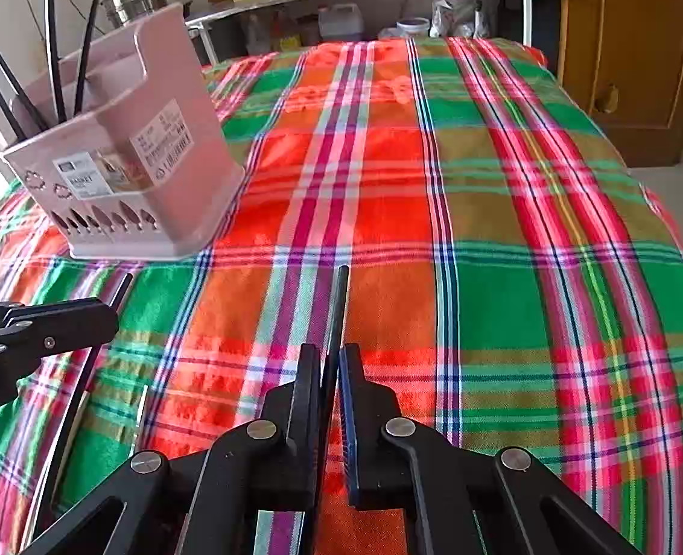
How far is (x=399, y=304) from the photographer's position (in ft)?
0.560

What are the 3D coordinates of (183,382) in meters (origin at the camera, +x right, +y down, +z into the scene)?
(-0.076, 0.052, 0.165)

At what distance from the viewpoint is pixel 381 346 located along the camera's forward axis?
0.526ft

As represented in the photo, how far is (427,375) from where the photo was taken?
148mm

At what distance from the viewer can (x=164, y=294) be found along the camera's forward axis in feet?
0.663

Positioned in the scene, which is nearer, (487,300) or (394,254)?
(487,300)

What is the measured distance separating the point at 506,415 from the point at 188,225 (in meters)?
0.200

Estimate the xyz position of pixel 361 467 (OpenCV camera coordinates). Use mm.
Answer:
(5, 41, 73)

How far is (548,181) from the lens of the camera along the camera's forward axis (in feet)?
0.671

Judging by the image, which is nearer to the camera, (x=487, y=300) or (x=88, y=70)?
(x=487, y=300)

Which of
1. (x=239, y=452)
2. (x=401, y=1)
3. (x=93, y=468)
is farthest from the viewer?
(x=401, y=1)

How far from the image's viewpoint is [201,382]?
0.163 m

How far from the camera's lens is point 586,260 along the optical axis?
16.3cm

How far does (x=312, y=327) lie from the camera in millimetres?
172

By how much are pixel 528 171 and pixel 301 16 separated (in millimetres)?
1337

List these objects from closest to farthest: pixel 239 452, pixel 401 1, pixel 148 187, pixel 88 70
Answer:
1. pixel 239 452
2. pixel 148 187
3. pixel 88 70
4. pixel 401 1

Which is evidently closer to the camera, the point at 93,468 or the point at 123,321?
the point at 93,468

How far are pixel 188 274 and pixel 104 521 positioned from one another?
0.172 m

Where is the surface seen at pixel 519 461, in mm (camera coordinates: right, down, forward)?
(39, 40, 67)

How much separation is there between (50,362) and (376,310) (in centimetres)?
20.8

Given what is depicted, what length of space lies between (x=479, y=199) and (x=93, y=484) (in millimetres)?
263

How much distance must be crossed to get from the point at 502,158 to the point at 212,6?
4.439 feet

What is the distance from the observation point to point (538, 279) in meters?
0.165
